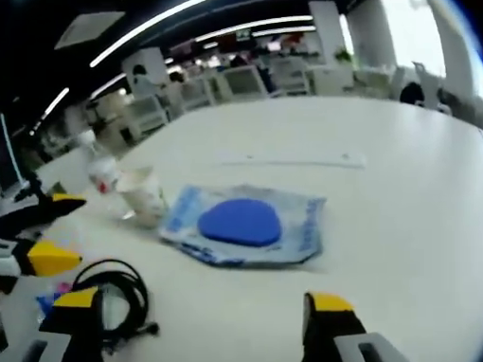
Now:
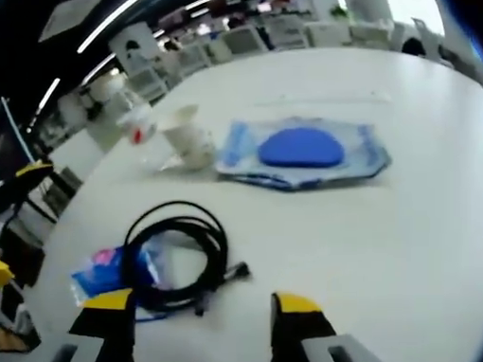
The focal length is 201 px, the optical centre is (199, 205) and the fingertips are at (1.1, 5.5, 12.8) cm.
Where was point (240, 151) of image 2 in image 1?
[184, 217]
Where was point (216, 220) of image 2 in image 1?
[142, 283]
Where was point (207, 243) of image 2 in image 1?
[133, 298]
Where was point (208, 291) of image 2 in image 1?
[122, 338]
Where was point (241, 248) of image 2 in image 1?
[159, 310]
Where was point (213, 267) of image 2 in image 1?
[133, 320]
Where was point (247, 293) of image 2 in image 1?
[154, 346]
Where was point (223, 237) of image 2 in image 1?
[146, 298]
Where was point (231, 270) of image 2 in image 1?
[145, 325]
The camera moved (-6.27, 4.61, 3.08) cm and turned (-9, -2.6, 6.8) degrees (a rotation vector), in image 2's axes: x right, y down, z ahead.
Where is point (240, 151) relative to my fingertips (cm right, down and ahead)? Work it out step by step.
Match in image 1: (184, 217)
Lens distortion: small
Without the rotation = (184, 217) rotated by (9, 2.6, -6.8) degrees = (193, 187)
Parallax in x = 193 - 240 = -47 px
Pixels from centre = 193 - 199 = -6 px
Depth = (focal length · move right - pixels from centre · move ahead) / parallax = (201 · (-6.27) - (-6) · 3.08) / (-47) = (-1260.27 - (-18.48)) / (-47) = -1241.79 / (-47) = 26.4 cm
Right of the camera ≈ 5.5 cm
Down from the camera ≈ -7.4 cm
From the fingertips = (right, down, depth) - fingertips = (5.5, -7.4, 26.4) - (1.1, 5.5, 12.8) = (4.4, -12.9, 13.6) cm
Between the fingers? no
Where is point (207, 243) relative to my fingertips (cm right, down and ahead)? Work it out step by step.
Match in image 1: (133, 298)
Lens distortion: too large to triangulate
Estimated depth ≈ 18.3 cm
Right of the camera = (x - centre x) · depth / focal length = (207 - 199) · 18.3 / 201 = 0.7 cm
Down from the camera = (y - centre y) · depth / focal length = (243 - 205) · 18.3 / 201 = 3.5 cm
From the fingertips = (right, down, depth) - fingertips = (0.7, 3.5, 18.3) - (1.1, 5.5, 12.8) = (-0.4, -2.0, 5.5) cm
Between the fingers? no
